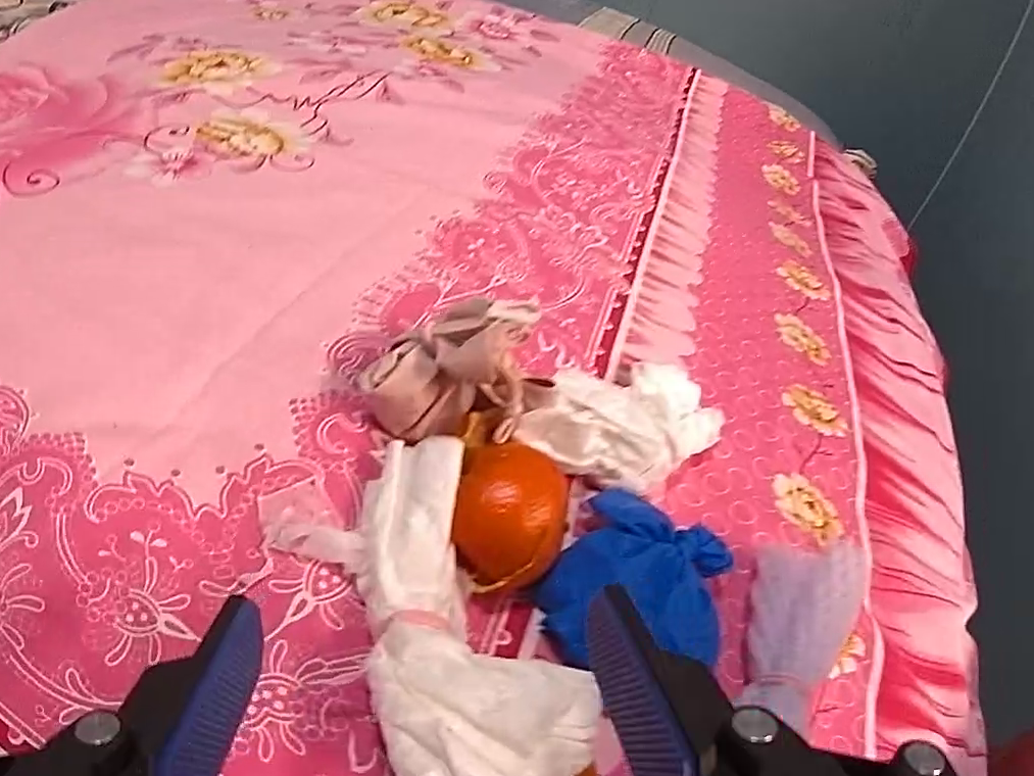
What width must the gripper clear to close on the orange peel near (511, 513)? Measure in cm. Number only.
4.3
How much distance lies between the beige wad near (435, 375) and the long white crumpled tissue wad near (476, 722), point to point? Measure in cm. Number only.
13.8
Between the beige wad near (435, 375) and the long white crumpled tissue wad near (476, 722), which is further from where the shot was taken?
beige wad
